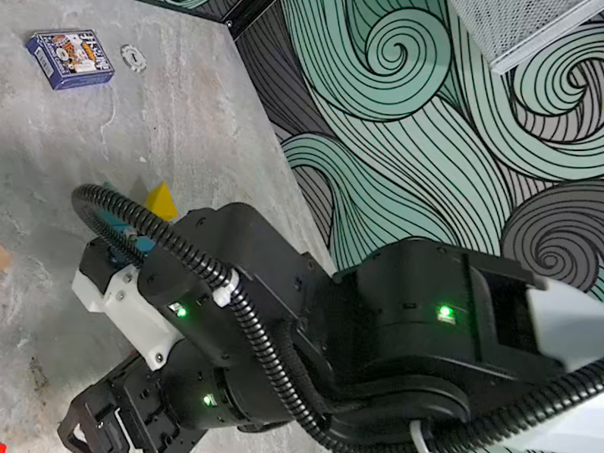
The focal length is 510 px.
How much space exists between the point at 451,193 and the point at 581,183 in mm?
135

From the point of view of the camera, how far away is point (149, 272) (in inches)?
10.56

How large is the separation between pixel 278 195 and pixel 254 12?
331 mm

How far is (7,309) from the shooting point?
369mm

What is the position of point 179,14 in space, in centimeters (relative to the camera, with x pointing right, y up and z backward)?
(-18.8, 30.8, -77.8)

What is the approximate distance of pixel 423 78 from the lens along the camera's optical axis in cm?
81.9

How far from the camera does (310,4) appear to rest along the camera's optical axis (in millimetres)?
877

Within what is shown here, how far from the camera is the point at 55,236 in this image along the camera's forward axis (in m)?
0.434

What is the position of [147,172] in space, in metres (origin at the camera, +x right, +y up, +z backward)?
(-0.177, 0.059, -0.574)

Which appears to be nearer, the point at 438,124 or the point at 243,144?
the point at 243,144

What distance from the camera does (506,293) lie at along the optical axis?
0.291 meters

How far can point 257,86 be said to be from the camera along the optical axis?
92.7 centimetres

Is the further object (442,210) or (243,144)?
(442,210)

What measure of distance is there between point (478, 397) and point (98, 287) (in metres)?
0.231

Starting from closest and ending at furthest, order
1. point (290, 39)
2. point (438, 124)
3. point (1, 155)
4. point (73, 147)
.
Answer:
point (1, 155)
point (73, 147)
point (438, 124)
point (290, 39)

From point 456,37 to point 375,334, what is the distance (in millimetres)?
624

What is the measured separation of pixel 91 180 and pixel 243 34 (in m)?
0.523

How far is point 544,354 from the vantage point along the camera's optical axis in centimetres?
26.7

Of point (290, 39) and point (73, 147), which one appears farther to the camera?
point (290, 39)

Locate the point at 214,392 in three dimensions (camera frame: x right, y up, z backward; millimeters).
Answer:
(-54, -96, -313)

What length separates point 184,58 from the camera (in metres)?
0.737

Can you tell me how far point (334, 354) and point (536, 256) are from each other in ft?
1.879

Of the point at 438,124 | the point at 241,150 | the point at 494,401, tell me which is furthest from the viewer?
the point at 438,124
